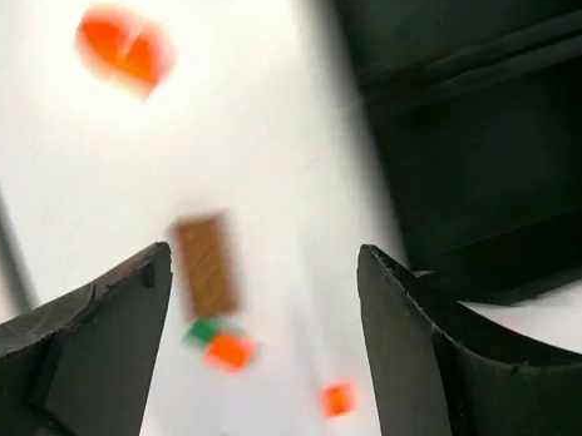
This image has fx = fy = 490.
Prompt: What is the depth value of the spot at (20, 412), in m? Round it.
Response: 0.07

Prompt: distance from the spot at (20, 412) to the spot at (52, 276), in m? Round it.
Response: 0.28

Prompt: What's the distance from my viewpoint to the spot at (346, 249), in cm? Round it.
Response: 32

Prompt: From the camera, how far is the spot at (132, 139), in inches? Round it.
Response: 12

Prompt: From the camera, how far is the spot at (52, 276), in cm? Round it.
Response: 32

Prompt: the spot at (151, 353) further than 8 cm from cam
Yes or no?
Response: Yes.

